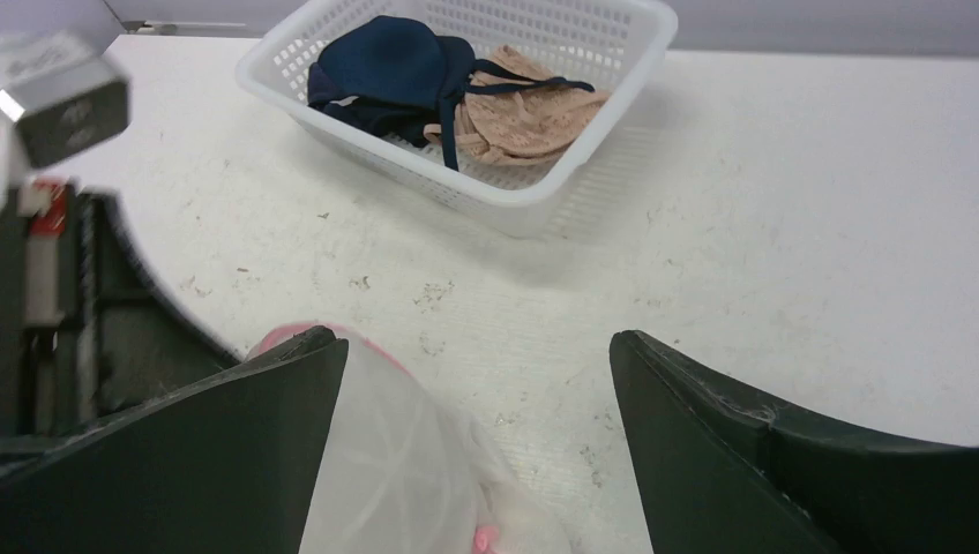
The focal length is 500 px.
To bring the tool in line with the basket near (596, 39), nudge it right.
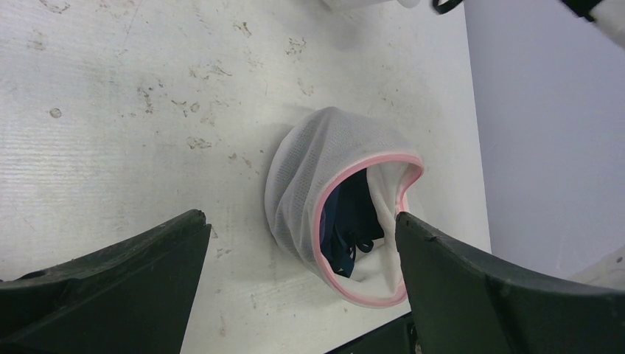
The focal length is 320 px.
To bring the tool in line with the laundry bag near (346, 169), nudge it right.
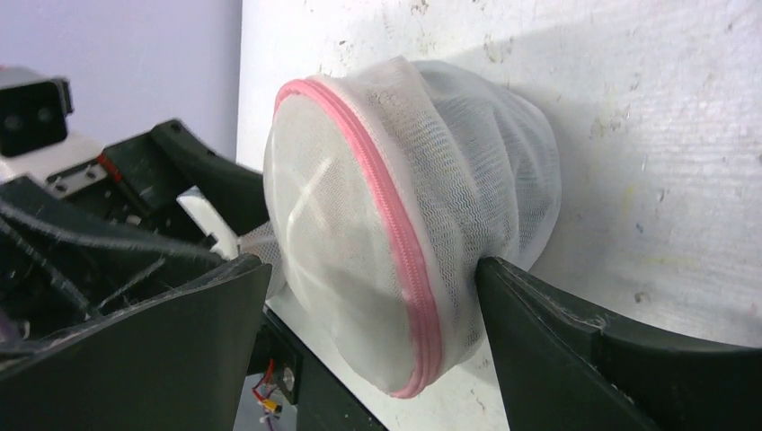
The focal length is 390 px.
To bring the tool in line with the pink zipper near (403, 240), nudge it right.
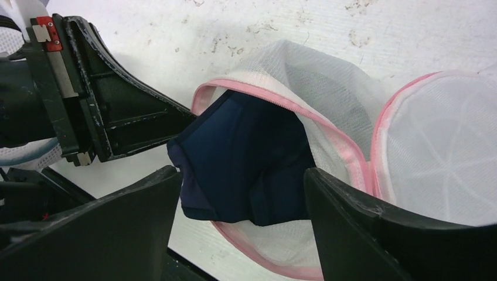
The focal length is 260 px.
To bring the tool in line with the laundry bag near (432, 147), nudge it right.
